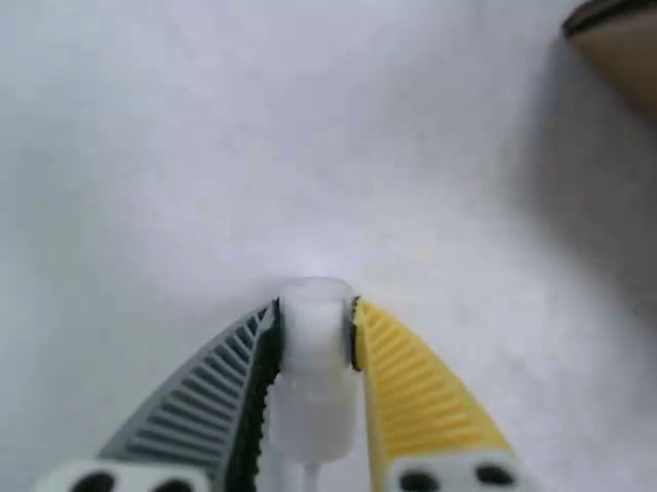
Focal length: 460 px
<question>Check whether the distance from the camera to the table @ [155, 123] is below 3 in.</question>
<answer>no</answer>
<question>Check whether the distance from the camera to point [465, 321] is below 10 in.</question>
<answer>yes</answer>
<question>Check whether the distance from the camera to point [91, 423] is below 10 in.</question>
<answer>yes</answer>
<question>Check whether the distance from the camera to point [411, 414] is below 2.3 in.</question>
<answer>no</answer>
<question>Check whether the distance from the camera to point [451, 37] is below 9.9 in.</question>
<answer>yes</answer>
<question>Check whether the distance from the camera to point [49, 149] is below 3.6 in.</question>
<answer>no</answer>
